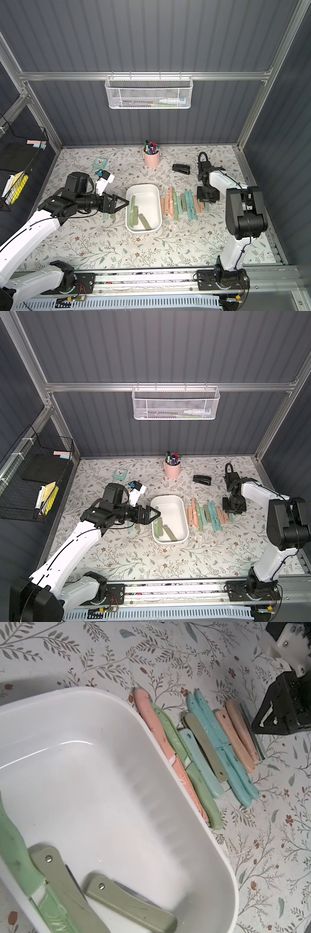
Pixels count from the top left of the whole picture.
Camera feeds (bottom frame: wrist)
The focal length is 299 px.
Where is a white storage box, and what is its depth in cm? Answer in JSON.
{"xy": [95, 770], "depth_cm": 30.9}
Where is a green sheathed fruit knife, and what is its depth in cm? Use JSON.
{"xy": [12, 848], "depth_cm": 24.1}
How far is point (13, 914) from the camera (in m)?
0.236
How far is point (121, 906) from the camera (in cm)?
28.0
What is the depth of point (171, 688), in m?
0.410
